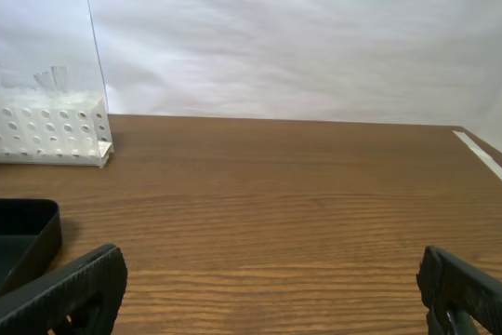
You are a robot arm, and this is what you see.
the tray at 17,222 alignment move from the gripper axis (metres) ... 0.260 left; 0.118 down
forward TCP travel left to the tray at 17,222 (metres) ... 0.166
